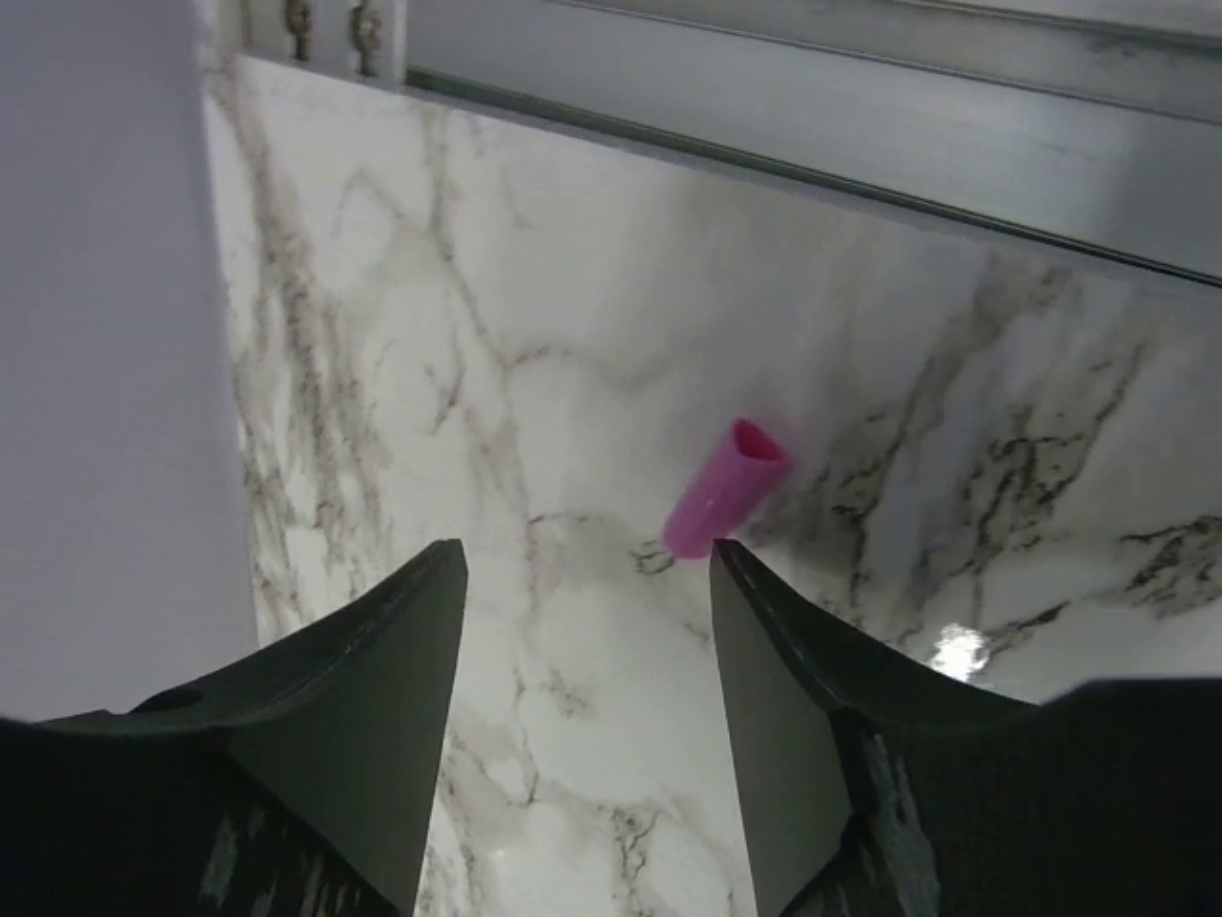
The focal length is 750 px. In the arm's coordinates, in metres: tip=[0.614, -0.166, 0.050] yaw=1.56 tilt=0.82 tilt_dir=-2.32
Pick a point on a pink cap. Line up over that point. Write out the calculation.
Pink cap: at (749, 463)
Going straight down, the gripper lands at: (661, 517)
Error right in the picture ≈ 0.025 m
Error up in the picture ≈ 0.020 m
Picture right, in the arm's axes = (cos(yaw), sin(yaw)) = (cos(1.56), sin(1.56)) = (0.011, 1.000)
Picture up, in the arm's axes = (-sin(yaw), cos(yaw)) = (-1.000, 0.011)
Move = error right · picture right + error up · picture up = 0.025 · (0.011, 1.000) + 0.020 · (-1.000, 0.011) = (-0.020, 0.025) m
Goal = tip + move = (0.614, -0.166) + (-0.020, 0.025) = (0.594, -0.141) m
Distance to move = √((-0.020)² + 0.025²) = 0.032 m
Lined up already (within 0.02 m)? 0.032 ≥ 0.02, so no
